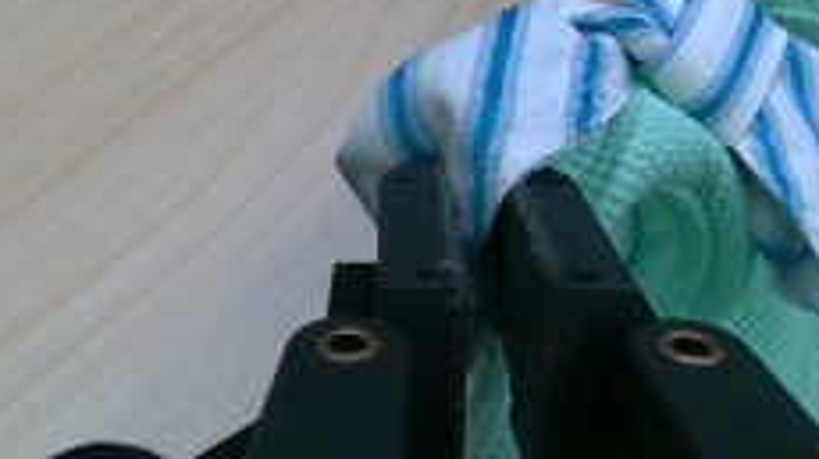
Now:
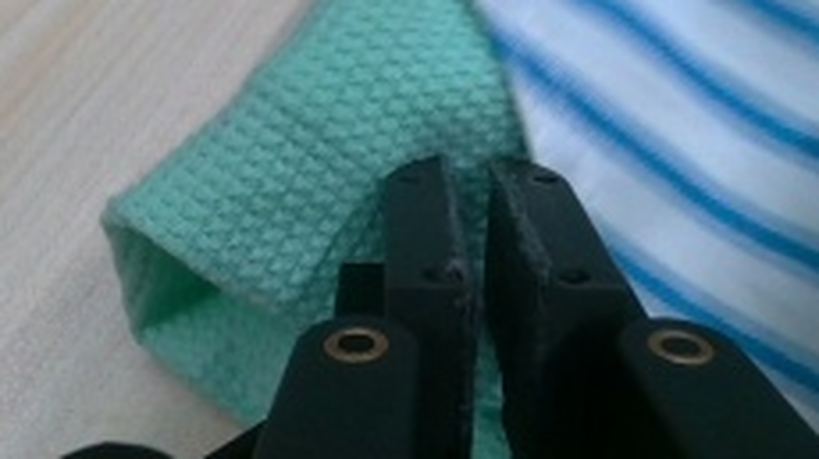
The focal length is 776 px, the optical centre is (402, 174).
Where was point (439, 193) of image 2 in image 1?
on the gripper
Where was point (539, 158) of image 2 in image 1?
moved
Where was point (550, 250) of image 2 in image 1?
on the gripper
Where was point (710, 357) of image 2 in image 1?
on the gripper
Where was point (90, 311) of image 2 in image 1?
out of view
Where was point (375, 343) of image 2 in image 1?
on the gripper
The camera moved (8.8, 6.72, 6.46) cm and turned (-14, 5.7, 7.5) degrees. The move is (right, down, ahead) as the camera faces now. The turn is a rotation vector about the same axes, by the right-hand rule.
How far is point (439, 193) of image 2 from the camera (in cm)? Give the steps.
Match in image 1: it moves with the camera, so can't triangulate
Depth ≈ 8.6 cm
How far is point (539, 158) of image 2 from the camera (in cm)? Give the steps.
Match in image 1: it moved, so can't triangulate
Depth ≈ 8.9 cm
